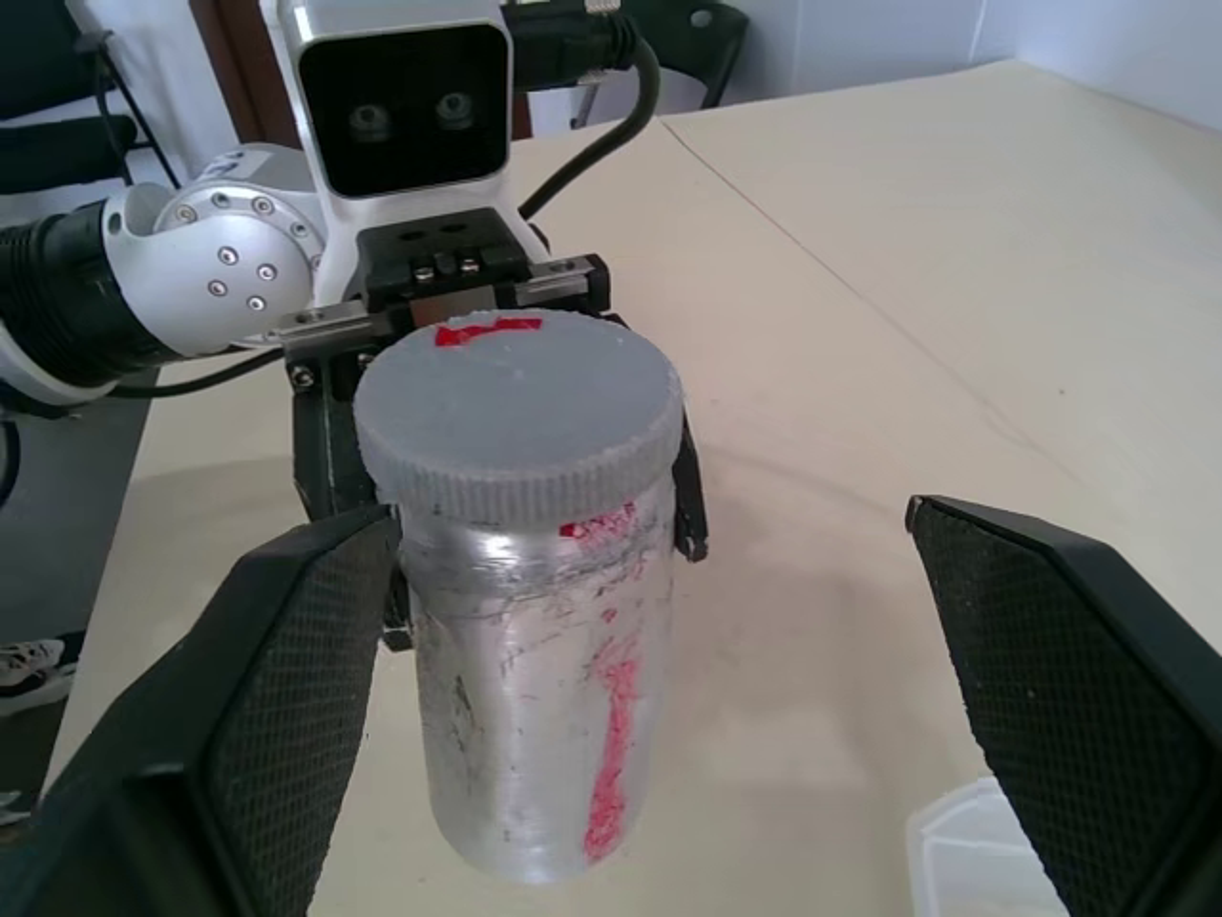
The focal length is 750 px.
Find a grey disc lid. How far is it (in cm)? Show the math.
Location: (537, 415)
Opposite edges: (358, 425), (682, 411)
Apparent span = √((682 - 358)² + (425 - 411)²) = 324 px
Real span ≈ 4.4 cm
Depth = focal length · real span / apparent span = 750 · 4.4 / 324 = 10.2 cm
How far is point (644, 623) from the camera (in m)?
0.111
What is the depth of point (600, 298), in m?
0.179
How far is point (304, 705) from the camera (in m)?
0.071
